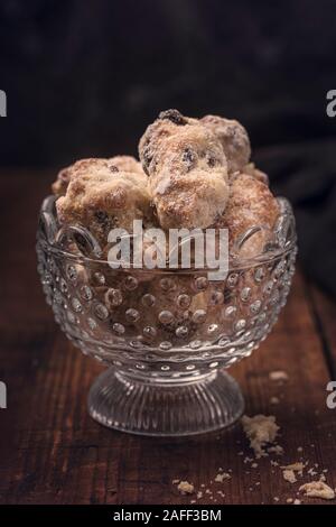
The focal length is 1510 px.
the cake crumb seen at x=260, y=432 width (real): 0.015 m
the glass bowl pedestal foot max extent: 0.073 m
